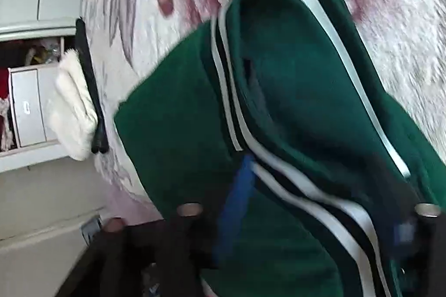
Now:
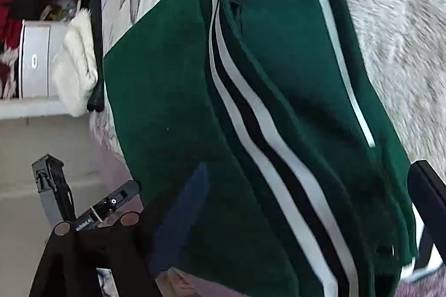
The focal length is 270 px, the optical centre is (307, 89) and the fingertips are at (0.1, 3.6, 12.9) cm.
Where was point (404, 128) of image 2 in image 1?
out of view
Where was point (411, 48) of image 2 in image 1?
out of view
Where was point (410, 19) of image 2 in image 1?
[442, 40]
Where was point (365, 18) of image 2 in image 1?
[398, 43]
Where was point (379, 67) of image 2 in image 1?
[417, 90]
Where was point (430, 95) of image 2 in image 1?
out of view
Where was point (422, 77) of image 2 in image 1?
out of view
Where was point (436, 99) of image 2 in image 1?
out of view
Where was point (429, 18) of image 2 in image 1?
out of view
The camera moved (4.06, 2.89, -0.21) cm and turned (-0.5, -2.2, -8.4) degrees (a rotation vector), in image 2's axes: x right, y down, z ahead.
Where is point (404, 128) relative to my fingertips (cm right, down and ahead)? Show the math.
Match in image 1: out of view, so can't triangulate
Depth by eye ≈ 19.4 cm
Right of the camera ≈ 7.4 cm
Down from the camera ≈ 2.9 cm
Offset = (right, down, depth) − fingertips = (7.4, 2.9, 19.4) − (0.1, 3.6, 12.9) = (7.3, -0.7, 6.5) cm
Between the fingers? no
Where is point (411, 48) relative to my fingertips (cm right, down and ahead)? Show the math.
Match in image 1: out of view, so can't triangulate
Depth by eye ≈ 19.0 cm
Right of the camera ≈ 7.8 cm
Down from the camera ≈ -3.1 cm
Offset = (right, down, depth) − fingertips = (7.8, -3.1, 19.0) − (0.1, 3.6, 12.9) = (7.7, -6.7, 6.1) cm
Between the fingers? no
